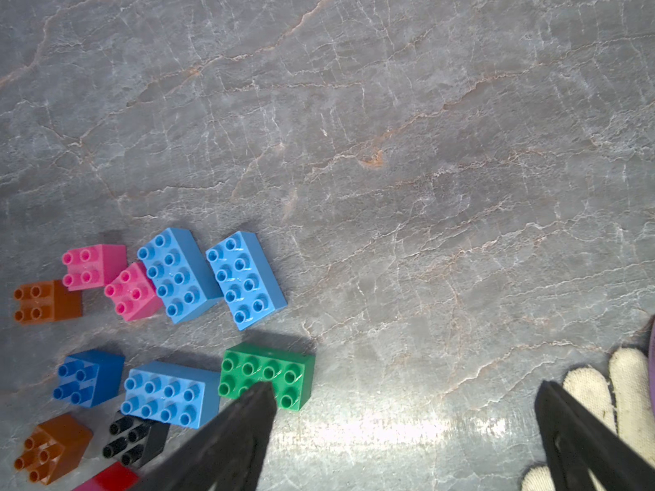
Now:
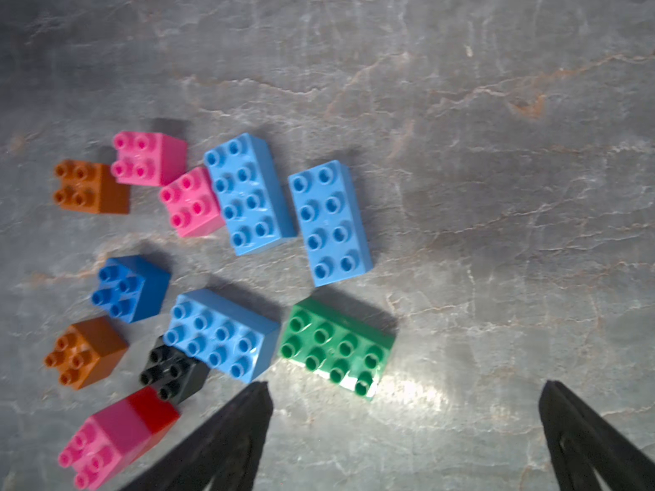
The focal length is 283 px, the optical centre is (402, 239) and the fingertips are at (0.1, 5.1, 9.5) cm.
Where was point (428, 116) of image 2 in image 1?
[305, 182]
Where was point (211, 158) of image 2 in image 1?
[143, 252]
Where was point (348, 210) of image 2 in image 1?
[253, 265]
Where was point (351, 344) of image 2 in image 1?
[273, 368]
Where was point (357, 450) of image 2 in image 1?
[303, 463]
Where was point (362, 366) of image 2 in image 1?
[285, 383]
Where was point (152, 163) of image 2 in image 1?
[96, 269]
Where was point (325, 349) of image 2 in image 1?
[254, 378]
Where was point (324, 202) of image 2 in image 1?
[233, 263]
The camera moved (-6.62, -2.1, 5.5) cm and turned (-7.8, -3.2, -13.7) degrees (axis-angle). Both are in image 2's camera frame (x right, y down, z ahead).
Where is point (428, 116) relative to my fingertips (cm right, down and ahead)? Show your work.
Match in image 1: (305, 182)
Lens distortion: small
Without the rotation = (305, 182) rotated by (7.8, 3.2, 13.7) degrees = (340, 122)
Disparity in x = 340 − 428 = -88 px
Pixels from centre = 340 − 402 = -62 px
Depth = (focal length × move right − pixels from centre × move ahead) ÷ disparity = (283 × (-6.62) − (-62) × 5.5) ÷ (-88) = (-1873.46 − (-341)) ÷ (-88) = -1532.46 ÷ (-88) = 17.4 cm
Right of the camera ≈ 1.6 cm
Down from the camera ≈ -7.1 cm
Offset = (right, down, depth) − fingertips = (1.6, -7.1, 17.4) − (0.1, 5.1, 9.5) = (1.5, -12.2, 7.9) cm
Is that point where the fingertips would close? no
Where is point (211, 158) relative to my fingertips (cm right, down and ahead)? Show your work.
Match in image 1: (143, 252)
Lens distortion: small
Without the rotation = (143, 252) rotated by (7.8, 3.2, 13.7) degrees = (175, 156)
Disparity in x = 175 − 211 = -36 px
Pixels from centre = 175 − 402 = -227 px
Depth = (focal length × move right − pixels from centre × move ahead) ÷ disparity = (283 × (-6.62) − (-227) × 5.5) ÷ (-36) = (-1873.46 − (-1248.5)) ÷ (-36) = -624.96 ÷ (-36) = 17.4 cm
Right of the camera ≈ -11.8 cm
Down from the camera ≈ -4.7 cm
Offset = (right, down, depth) − fingertips = (-11.8, -4.7, 17.4) − (0.1, 5.1, 9.5) = (-11.9, -9.8, 7.9) cm
Is that point where the fingertips would close? no
